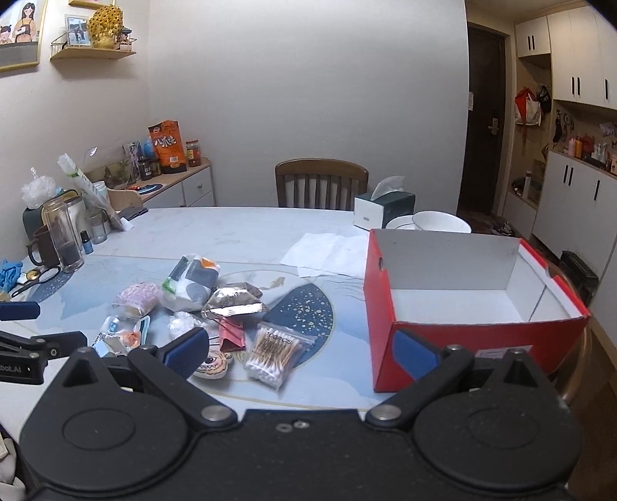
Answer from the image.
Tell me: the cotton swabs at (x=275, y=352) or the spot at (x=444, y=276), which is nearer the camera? The cotton swabs at (x=275, y=352) sits closer.
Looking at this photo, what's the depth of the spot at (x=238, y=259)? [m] Maybe 0.568 m.
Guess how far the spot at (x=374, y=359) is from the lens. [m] About 0.319 m from the camera.
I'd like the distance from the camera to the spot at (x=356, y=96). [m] Around 1.145 m.
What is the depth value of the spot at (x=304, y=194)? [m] I'd estimate 1.417 m.
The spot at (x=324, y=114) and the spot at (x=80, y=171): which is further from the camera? Probably the spot at (x=324, y=114).
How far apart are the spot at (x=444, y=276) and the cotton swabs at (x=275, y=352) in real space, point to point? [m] They're about 0.305 m apart.
